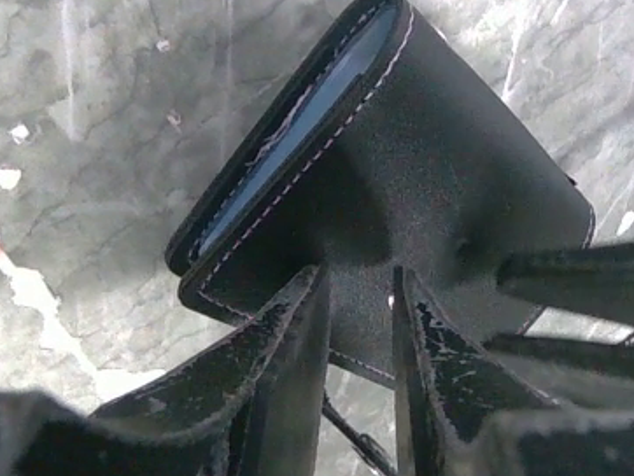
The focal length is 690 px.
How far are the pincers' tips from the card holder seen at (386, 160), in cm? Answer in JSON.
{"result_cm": 2.8}
